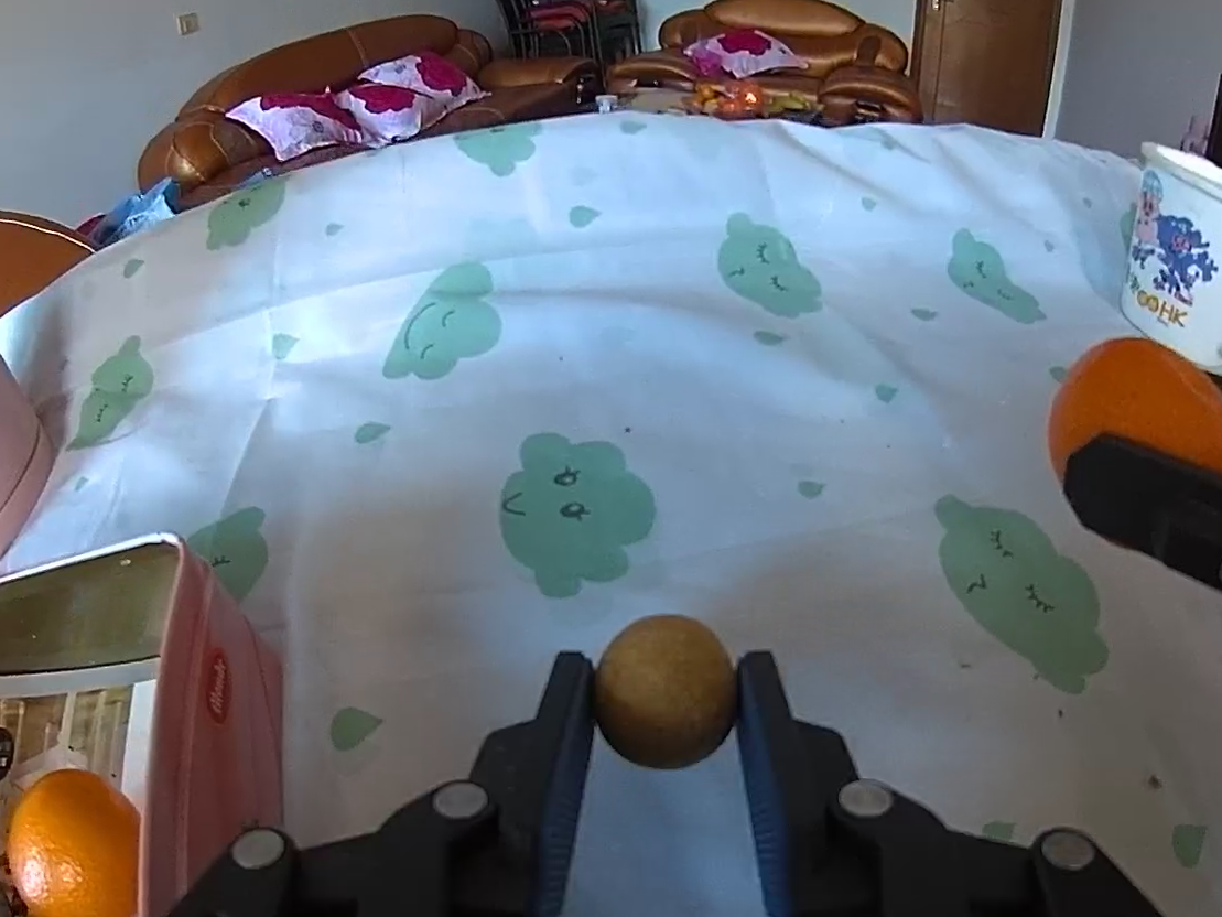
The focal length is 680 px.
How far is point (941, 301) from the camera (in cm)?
29.0
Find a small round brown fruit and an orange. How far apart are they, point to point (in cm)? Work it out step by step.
Small round brown fruit: pixel (667, 686), depth ≈ 10.5 cm
Orange: pixel (1132, 388), depth ≈ 10.4 cm
Offset across the image ≈ 10.1 cm
Depth offset = 10.5 − 10.4 = 0.1 cm
Straight-line distance = √(offset across the image² + depth offset²) = √(10.1² + 0.1²) = 10.1 cm
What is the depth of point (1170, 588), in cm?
16.4
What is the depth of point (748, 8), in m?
2.856
